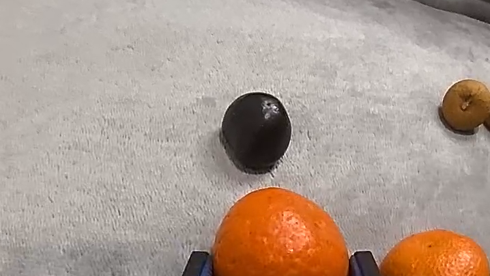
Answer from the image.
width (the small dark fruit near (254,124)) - 25mm
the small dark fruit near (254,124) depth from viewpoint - 147mm
